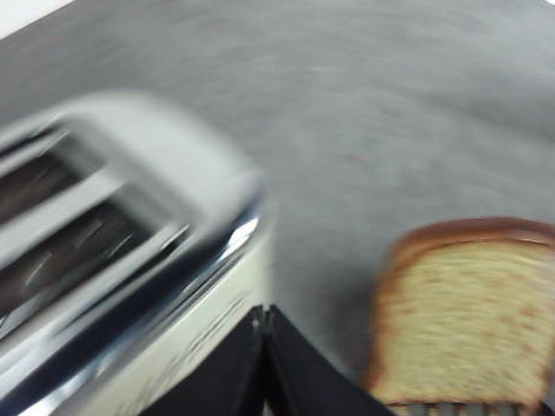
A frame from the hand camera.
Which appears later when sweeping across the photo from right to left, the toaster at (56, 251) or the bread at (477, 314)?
The toaster
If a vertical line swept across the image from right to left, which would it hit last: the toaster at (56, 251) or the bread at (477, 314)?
The toaster
